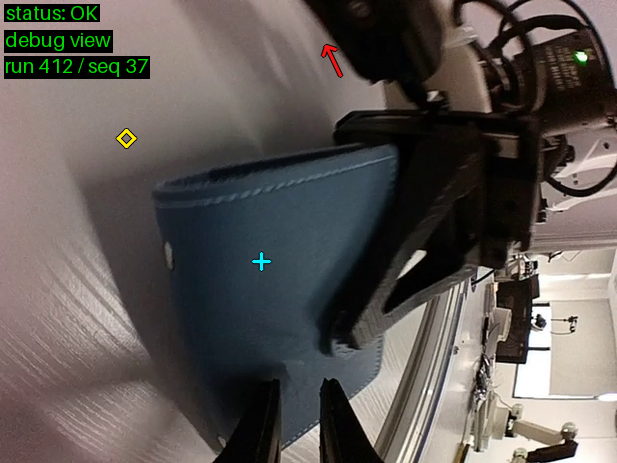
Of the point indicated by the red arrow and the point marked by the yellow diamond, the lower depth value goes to the point marked by the yellow diamond.
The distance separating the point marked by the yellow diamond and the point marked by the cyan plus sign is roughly 2.2 inches.
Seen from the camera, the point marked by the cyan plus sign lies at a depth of 3.0 inches.
